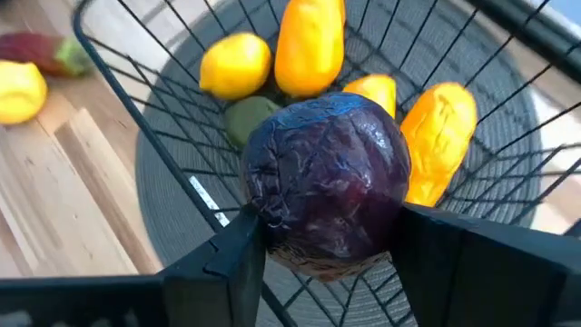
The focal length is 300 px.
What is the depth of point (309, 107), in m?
0.09
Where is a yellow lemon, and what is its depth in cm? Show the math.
Pixel: (23, 83)
Edges: (23, 64), (23, 121)
Apparent size = 121 - 64 = 57 px
Real size: about 6.0 cm
Distance = focal length * real size / apparent size = 300 * 6.0 / 57 = 31.6 cm
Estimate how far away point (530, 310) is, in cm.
4.4
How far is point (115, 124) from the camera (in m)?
0.32
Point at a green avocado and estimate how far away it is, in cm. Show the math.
Pixel: (252, 109)
Edges: (228, 136), (263, 97)
Apparent size = sqrt((263 - 228)^2 + (136 - 97)^2) = 52 px
Real size: about 4.4 cm
Distance = focal length * real size / apparent size = 300 * 4.4 / 52 = 25.4 cm
